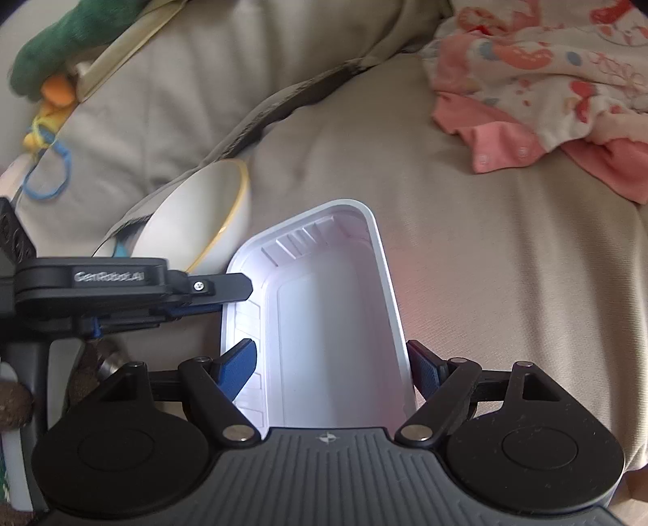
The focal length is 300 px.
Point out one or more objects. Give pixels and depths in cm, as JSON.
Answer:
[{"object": "rumpled beige fabric bedcover", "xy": [465, 251], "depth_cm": 19.1}, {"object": "beige bedding", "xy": [486, 283], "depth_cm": 17.5}]

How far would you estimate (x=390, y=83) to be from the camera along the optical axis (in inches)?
13.71

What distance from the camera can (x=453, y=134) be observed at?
0.25 metres

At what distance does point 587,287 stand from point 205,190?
0.33m

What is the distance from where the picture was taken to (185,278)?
15.1 centimetres

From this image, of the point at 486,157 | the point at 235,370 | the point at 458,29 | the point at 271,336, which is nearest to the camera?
the point at 235,370

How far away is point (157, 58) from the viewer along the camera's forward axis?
1.113ft

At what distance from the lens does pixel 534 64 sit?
6.63 inches

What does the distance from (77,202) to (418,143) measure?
0.63m

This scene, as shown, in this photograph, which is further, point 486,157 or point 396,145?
point 396,145

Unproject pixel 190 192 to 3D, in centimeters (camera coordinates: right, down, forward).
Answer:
(-14.3, -8.4, 28.5)

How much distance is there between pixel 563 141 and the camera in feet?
0.55

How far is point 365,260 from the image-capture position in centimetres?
18.5

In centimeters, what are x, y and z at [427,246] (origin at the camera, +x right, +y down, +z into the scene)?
(7.1, -2.0, 20.7)

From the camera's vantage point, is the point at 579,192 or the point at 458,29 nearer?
the point at 579,192

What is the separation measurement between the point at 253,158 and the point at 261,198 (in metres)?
0.08

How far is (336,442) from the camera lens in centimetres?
5.3

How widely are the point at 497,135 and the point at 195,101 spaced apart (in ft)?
1.50
